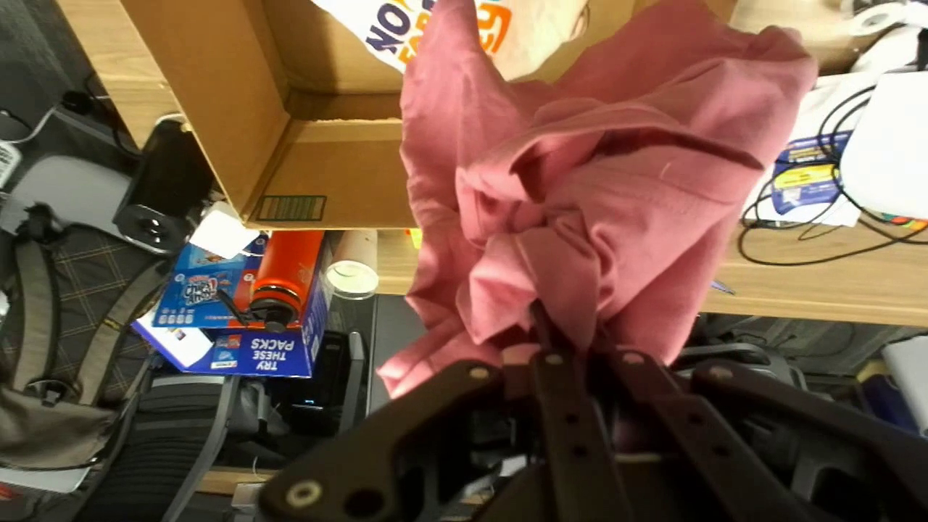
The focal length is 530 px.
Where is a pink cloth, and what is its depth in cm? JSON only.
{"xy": [584, 175], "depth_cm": 17.0}
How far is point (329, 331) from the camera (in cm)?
272.7
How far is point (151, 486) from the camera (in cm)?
195.7
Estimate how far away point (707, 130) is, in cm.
17.1
